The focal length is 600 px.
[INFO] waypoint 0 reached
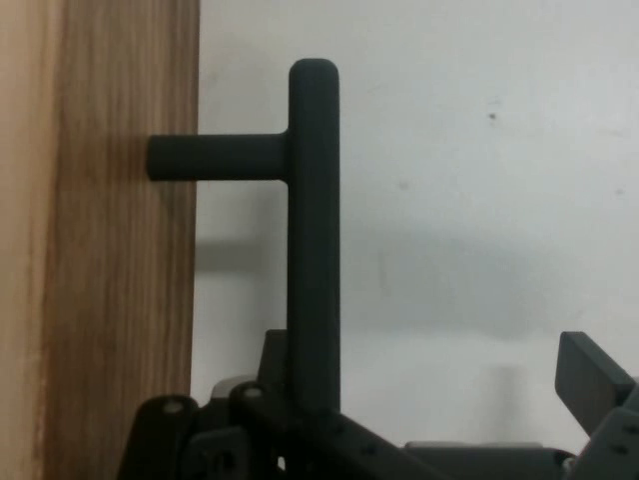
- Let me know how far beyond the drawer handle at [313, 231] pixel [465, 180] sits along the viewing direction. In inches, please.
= 4.0
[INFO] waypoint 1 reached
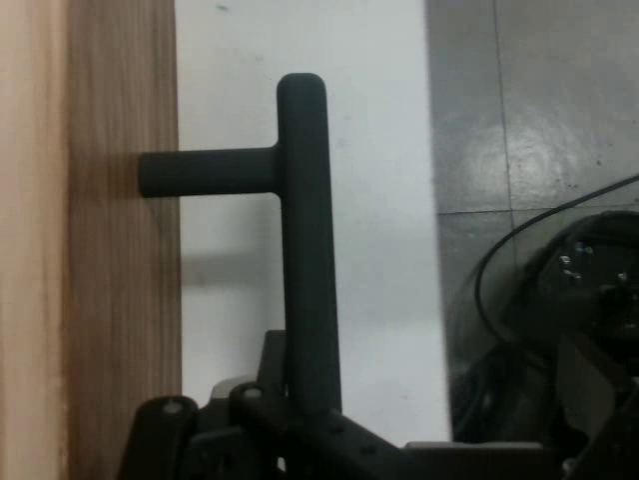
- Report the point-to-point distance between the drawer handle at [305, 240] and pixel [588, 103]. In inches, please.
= 32.3
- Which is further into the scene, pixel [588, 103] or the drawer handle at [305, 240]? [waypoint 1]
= pixel [588, 103]
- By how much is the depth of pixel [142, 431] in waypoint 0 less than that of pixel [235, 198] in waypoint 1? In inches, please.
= 5.5
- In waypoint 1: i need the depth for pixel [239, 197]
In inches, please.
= 9.8
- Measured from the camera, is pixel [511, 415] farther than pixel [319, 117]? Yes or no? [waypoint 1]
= yes
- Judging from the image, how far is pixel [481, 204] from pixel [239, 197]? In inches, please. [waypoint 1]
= 24.9
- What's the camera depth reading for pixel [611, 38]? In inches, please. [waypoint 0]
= 9.2
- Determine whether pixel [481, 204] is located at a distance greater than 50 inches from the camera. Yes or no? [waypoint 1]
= no
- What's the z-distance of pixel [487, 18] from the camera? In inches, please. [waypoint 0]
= 9.5
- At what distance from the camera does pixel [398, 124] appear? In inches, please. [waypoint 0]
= 9.5
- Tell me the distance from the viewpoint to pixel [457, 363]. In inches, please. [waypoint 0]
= 9.1
